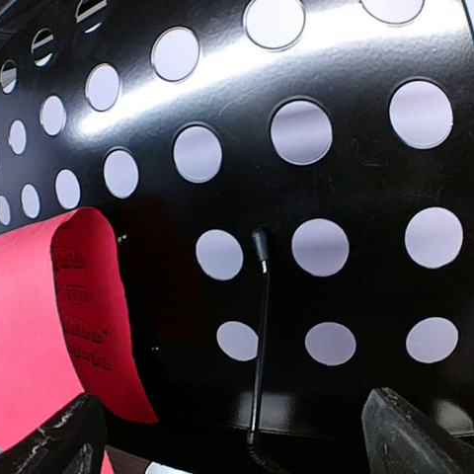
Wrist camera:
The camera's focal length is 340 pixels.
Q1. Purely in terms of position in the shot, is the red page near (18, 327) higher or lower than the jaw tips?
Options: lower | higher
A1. higher

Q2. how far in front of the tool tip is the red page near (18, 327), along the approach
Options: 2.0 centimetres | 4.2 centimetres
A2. 4.2 centimetres

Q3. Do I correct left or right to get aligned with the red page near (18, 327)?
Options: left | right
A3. left

